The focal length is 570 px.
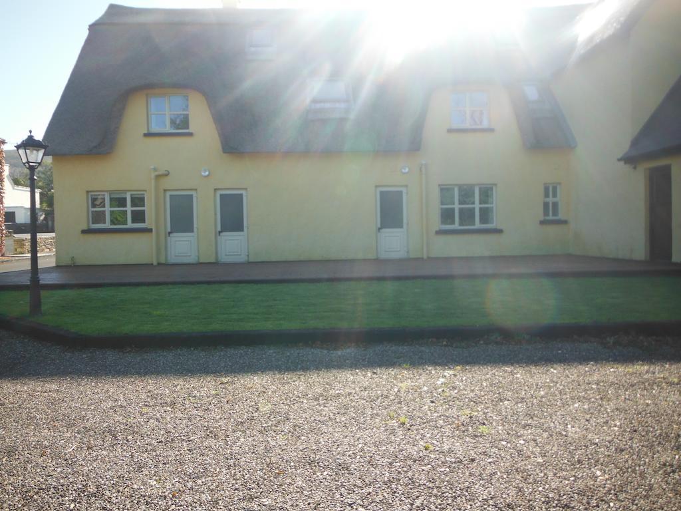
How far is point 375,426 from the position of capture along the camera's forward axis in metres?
4.17

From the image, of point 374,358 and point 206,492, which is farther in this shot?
point 374,358

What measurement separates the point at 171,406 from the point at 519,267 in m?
10.9

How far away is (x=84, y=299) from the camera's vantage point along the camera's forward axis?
33.5ft

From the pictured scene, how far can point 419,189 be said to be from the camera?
17891mm

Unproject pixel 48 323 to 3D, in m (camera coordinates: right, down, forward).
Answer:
(-4.08, 0.95, 7.93)

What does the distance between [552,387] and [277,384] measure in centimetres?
248

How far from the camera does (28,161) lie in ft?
29.4

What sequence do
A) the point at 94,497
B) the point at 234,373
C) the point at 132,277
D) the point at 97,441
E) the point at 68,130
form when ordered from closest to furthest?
the point at 94,497, the point at 97,441, the point at 234,373, the point at 132,277, the point at 68,130

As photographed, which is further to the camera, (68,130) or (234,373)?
(68,130)

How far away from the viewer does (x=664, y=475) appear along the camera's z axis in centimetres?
326

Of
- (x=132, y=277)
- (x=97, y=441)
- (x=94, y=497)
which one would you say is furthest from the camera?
(x=132, y=277)

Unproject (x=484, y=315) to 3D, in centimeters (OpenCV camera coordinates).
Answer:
(196, 82, 774)

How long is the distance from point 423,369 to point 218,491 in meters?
2.92

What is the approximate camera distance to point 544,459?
11.5 ft

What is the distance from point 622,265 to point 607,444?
10970mm

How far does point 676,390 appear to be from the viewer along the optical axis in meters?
4.83

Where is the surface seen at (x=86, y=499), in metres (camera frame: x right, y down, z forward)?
(-1.41, 1.35, 3.15)

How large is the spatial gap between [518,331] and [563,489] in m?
4.02

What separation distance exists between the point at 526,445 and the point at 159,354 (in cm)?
446

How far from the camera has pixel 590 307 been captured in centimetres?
835

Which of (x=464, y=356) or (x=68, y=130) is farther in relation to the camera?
(x=68, y=130)

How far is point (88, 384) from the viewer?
18.0 ft
